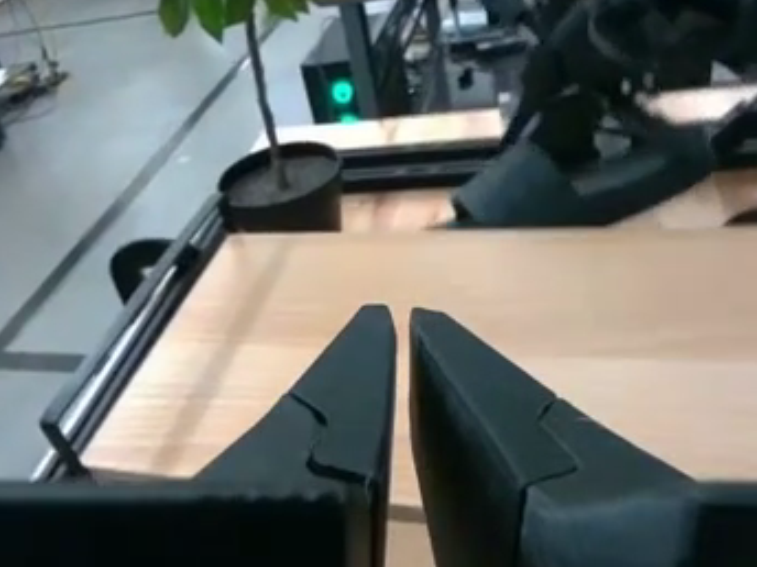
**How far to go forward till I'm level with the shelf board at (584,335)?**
22 cm

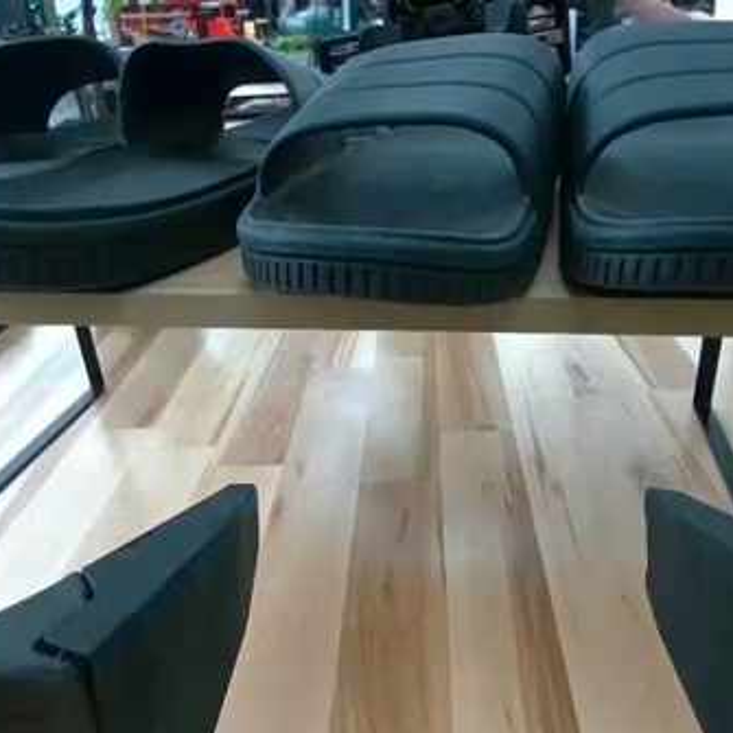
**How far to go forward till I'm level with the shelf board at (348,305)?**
11 cm

